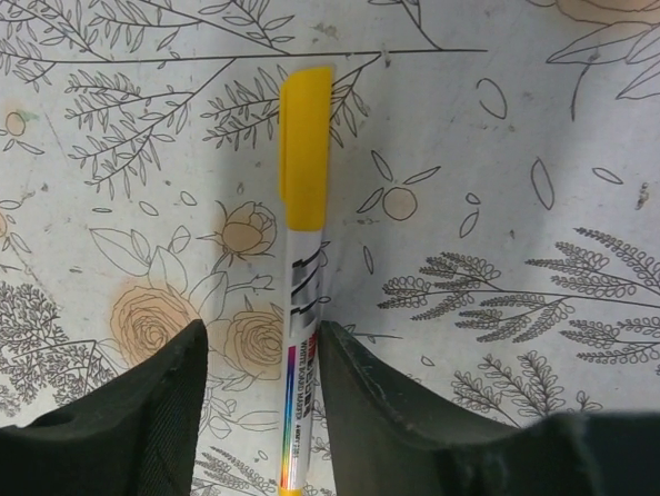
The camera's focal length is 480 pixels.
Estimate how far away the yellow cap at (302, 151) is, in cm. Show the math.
True size ≈ 4.2 cm
Opposite edges: (300, 230), (306, 70)
Size in pixels = √((306 - 300)² + (230 - 70)²) = 160 px
Depth = focal length · true size / size in pixels = 480 · 4.2 / 160 = 12.6 cm
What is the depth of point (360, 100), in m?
0.126
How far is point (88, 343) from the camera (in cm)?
18.9
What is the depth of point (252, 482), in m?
0.184
